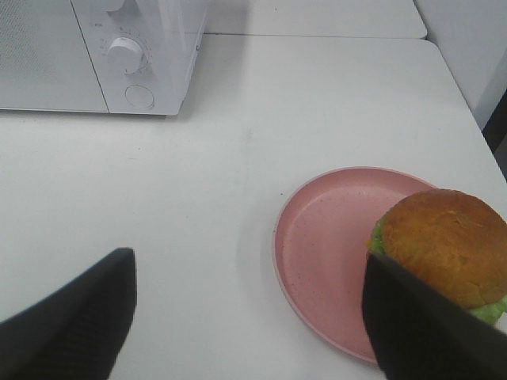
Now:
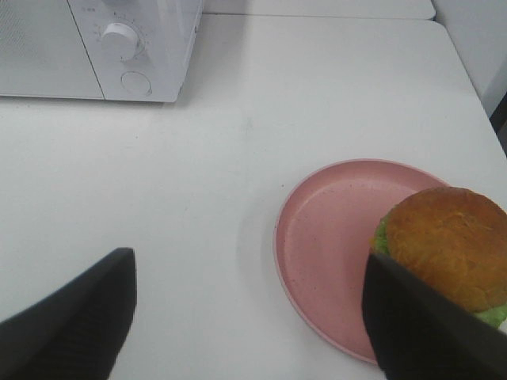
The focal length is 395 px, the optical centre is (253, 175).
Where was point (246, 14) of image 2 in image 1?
[245, 34]
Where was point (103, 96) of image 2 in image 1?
[107, 110]
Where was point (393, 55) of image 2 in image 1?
[387, 71]
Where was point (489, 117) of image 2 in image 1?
[482, 130]
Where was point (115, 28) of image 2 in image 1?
[121, 42]
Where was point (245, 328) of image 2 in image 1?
[244, 330]
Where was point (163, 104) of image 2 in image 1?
[165, 117]
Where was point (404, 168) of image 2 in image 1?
[399, 175]
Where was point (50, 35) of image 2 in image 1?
[58, 50]
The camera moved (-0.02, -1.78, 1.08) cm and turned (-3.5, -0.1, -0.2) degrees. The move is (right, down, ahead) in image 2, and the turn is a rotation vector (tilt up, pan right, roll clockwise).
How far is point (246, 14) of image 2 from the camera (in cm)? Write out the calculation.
Same point in image 1: (245, 34)
Lens distortion: small
Corrected for the turn = (245, 34) rotated by (3.5, 0.1, 0.2) degrees = (246, 6)
Shift in y = 6 − 14 = -8 px, too small to triangulate
Depth by eye ≈ 65.5 cm
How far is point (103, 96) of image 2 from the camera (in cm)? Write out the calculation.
Same point in image 1: (107, 110)
Lens distortion: small
Corrected for the turn = (107, 110) rotated by (3.5, 0.1, 0.2) degrees = (106, 84)
Shift in y = 84 − 96 = -12 px
Pixels from centre = 84 − 175 = -91 px
Depth = (focal length × move down − pixels from centre × move ahead) / shift = (395 × (-1.78) − (-91) × 1.08) / (-12) = (-703.1 − (-98.28)) / (-12) = -604.82 / (-12) = 50.4 cm
